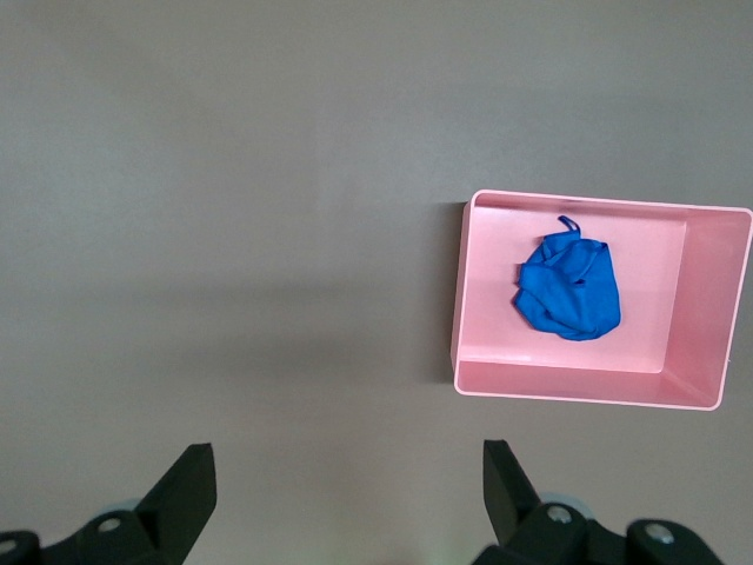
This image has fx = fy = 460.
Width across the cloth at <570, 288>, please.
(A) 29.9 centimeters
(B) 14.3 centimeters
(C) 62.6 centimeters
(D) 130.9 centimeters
(B)
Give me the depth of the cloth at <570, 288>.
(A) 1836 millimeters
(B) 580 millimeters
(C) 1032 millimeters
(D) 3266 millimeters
(B)
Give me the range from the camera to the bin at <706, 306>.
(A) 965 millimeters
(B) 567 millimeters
(B)
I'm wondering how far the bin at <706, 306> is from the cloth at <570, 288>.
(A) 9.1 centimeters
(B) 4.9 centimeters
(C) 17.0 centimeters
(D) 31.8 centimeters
(C)
